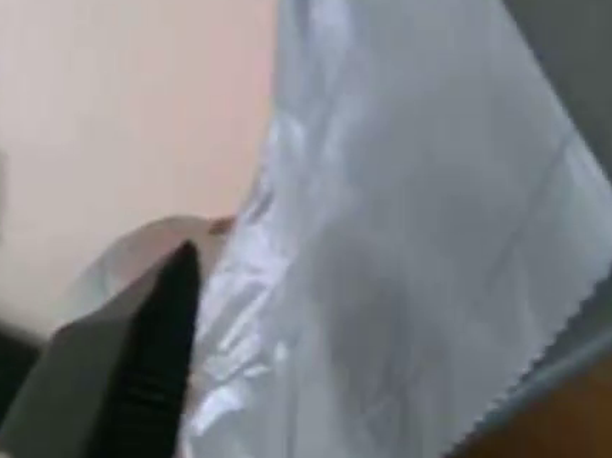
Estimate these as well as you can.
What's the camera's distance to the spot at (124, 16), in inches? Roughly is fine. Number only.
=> 17
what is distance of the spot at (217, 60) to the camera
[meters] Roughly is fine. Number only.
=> 0.45
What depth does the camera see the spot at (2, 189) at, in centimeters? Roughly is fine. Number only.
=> 55
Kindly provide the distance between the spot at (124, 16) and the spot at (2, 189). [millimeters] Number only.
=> 179
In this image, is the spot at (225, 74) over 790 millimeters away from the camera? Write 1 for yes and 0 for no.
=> 0
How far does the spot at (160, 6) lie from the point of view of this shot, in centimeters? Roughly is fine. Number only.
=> 43
